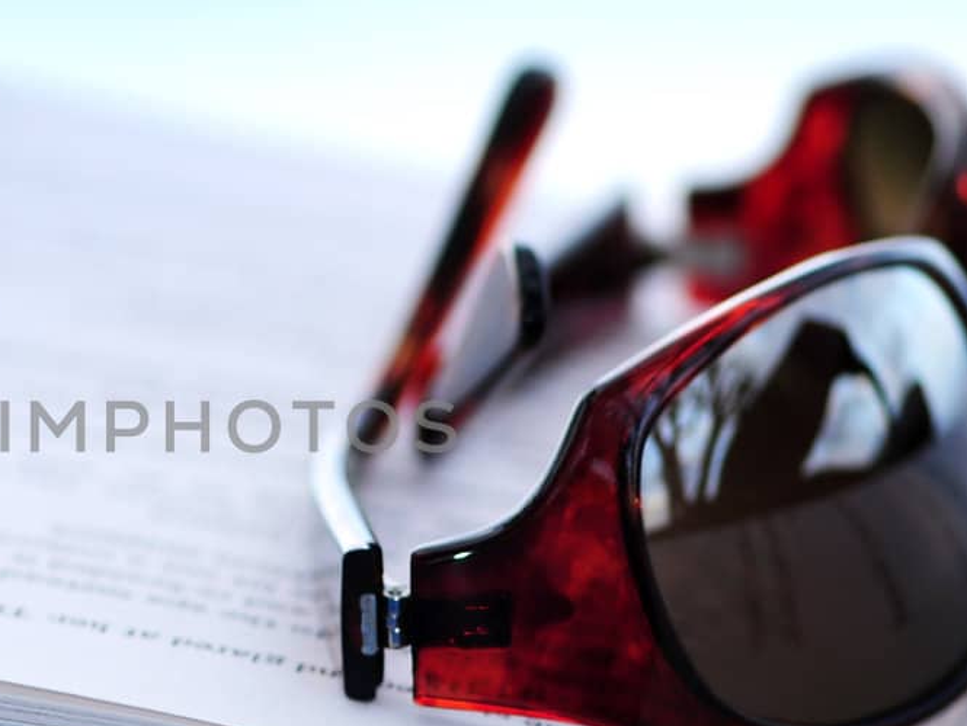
<question>Report the depth value at the sunglasses frame at (588, 511).</question>
<answer>~251 mm.</answer>
<question>Which is at less depth: the dark tinted lens at (829, 504) or the sunglasses temple arm at (410, 379)?</question>
<answer>The dark tinted lens.</answer>
